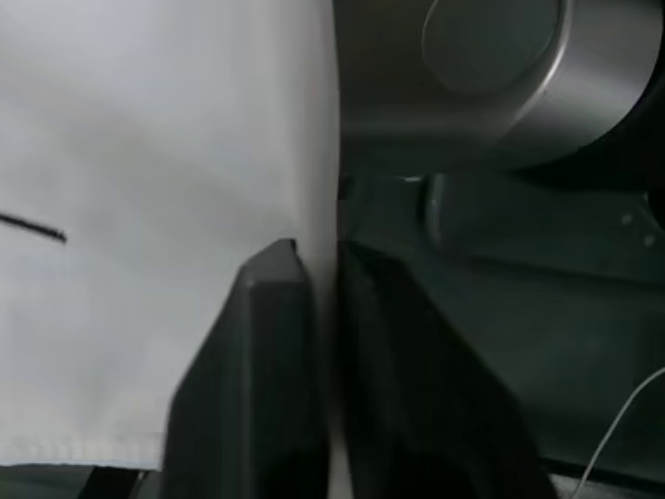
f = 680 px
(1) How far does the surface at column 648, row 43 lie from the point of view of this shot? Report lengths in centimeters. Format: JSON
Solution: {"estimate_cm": 26.1}
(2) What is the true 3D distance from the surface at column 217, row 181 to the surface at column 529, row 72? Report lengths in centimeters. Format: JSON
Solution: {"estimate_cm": 19.4}
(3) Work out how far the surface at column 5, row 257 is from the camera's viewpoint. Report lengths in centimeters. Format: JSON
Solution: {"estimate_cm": 10.7}
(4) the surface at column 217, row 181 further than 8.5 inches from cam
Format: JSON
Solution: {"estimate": false}
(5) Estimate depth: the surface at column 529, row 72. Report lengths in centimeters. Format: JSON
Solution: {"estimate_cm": 26.2}
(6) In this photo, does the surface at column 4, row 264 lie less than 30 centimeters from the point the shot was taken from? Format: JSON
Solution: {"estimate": true}
